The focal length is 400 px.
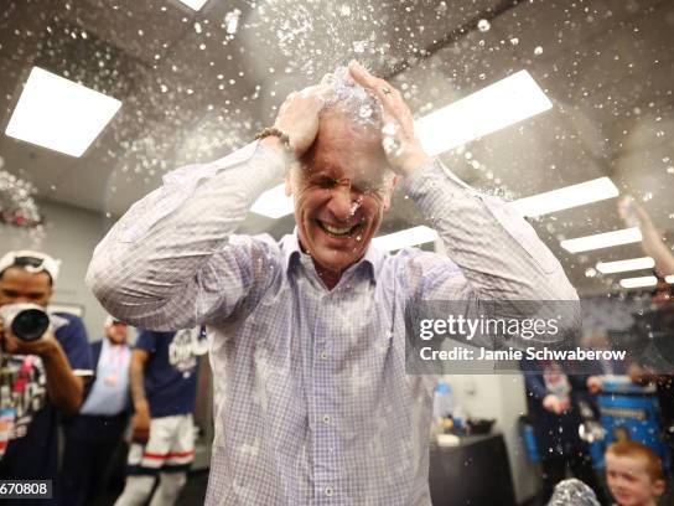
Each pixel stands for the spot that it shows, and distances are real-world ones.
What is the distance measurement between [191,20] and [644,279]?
1.06 m

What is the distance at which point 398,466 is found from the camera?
47cm

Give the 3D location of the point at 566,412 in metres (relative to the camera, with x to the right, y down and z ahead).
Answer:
(0.87, 0.61, 1.51)

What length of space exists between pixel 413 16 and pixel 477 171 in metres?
0.42

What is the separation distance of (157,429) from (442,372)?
1.34 m

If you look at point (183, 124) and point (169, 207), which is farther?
point (183, 124)

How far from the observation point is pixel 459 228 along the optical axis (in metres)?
0.42

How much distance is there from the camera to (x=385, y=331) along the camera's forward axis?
0.52 m

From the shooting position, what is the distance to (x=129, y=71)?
3.82 ft

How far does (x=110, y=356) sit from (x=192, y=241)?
1720 millimetres

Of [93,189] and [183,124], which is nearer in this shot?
[183,124]

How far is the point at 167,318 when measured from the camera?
1.40 ft

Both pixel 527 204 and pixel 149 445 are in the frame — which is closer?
pixel 527 204

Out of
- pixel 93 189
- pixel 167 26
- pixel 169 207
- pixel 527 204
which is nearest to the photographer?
pixel 169 207

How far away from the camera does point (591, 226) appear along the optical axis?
82 cm

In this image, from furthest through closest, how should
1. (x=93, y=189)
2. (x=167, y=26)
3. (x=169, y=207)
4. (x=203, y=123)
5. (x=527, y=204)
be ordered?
(x=93, y=189) → (x=203, y=123) → (x=167, y=26) → (x=527, y=204) → (x=169, y=207)

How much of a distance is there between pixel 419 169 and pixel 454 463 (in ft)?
4.77

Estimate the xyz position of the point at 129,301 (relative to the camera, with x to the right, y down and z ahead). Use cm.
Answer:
(-21, 5, 39)

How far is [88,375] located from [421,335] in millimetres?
830

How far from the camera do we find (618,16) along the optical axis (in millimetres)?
946

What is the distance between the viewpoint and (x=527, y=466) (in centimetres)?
212

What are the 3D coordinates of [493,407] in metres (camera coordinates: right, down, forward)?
(0.85, 0.83, 2.15)

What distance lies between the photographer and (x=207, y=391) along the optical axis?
120 inches
